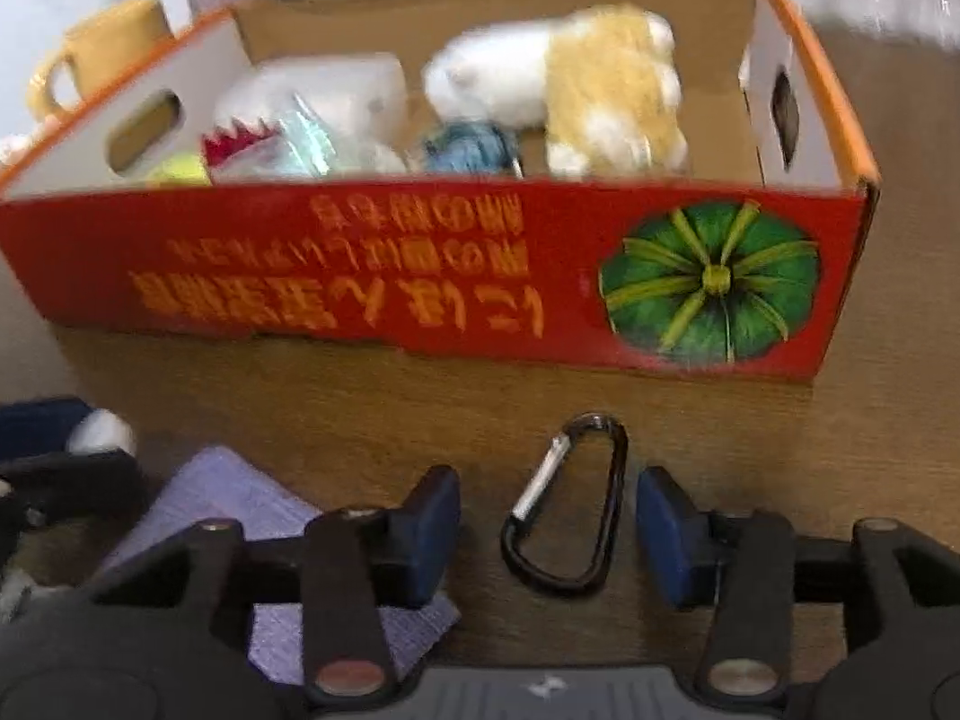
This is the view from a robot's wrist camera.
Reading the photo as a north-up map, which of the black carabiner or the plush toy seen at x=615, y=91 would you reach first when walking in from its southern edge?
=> the black carabiner
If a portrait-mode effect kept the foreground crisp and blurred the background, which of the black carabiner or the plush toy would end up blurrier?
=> the plush toy
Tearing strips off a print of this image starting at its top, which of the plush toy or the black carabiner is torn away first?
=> the plush toy
